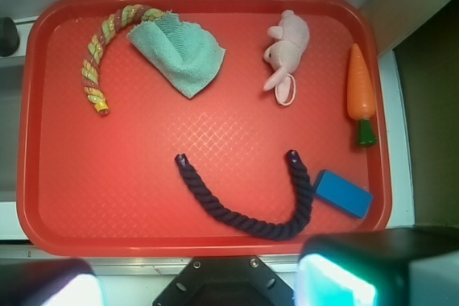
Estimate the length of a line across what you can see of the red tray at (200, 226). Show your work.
Physical size ≈ 40.5 cm
Edges: (20, 124), (384, 124)
Size in the image = 384 - 20 = 364 px
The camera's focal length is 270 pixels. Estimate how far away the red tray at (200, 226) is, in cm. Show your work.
Depth = focal length * physical size / size in the image = 270 * 40.5 / 364 = 30.0 cm
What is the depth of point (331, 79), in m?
0.307
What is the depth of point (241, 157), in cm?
29.6
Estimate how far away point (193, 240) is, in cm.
28.6
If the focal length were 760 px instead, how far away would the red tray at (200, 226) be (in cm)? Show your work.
Depth = focal length * physical size / size in the image = 760 * 40.5 / 364 = 84.6 cm
